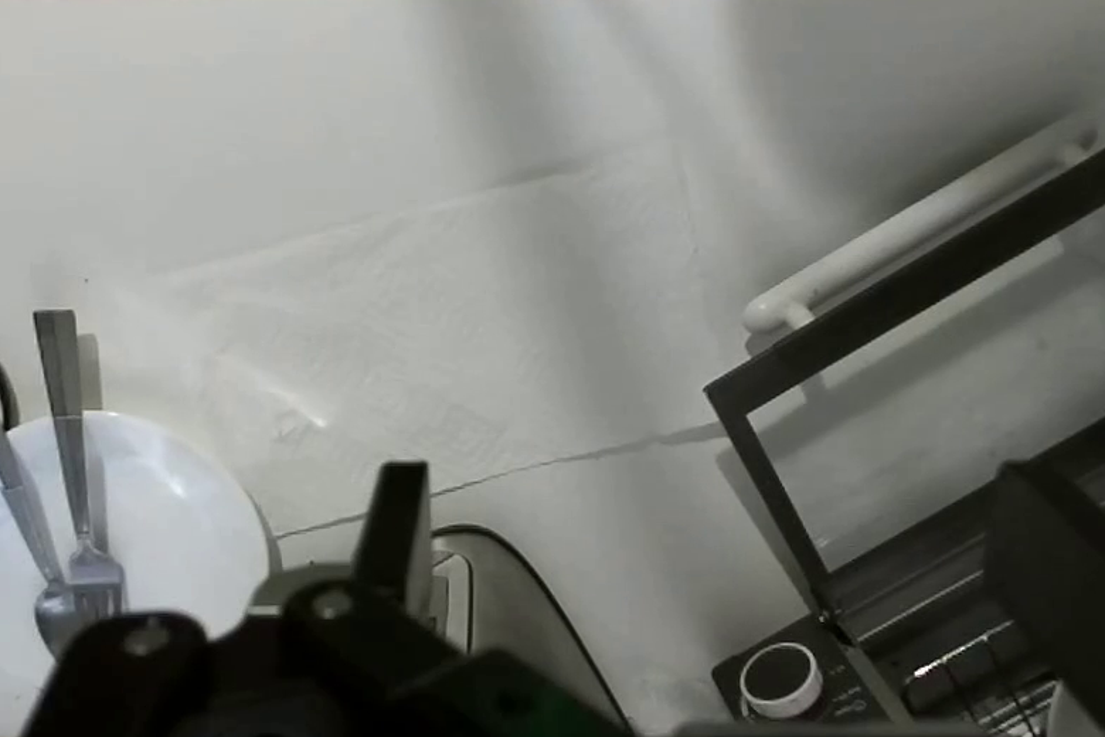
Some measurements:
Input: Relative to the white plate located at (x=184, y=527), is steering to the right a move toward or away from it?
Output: away from
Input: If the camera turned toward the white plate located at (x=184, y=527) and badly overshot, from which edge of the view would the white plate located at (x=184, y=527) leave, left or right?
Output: right
